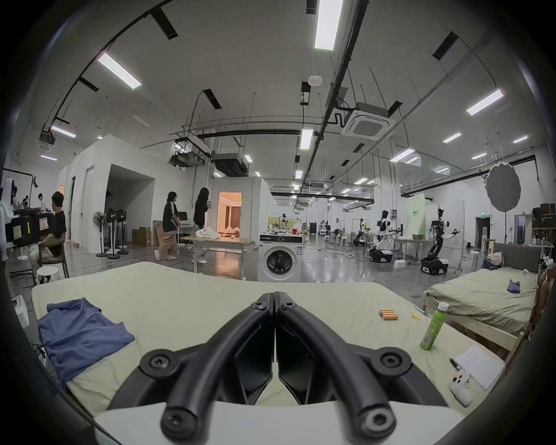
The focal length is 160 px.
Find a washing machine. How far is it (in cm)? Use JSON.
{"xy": [281, 252], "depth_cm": 228.4}
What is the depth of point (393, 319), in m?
0.553
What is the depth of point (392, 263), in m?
4.050
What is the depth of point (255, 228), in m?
7.234
